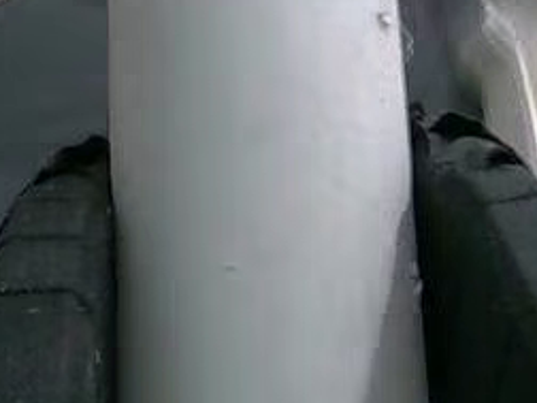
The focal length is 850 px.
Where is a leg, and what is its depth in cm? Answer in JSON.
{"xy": [258, 131], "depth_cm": 7.8}
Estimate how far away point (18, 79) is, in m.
0.361
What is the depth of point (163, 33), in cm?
8.3
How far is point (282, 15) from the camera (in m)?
0.081
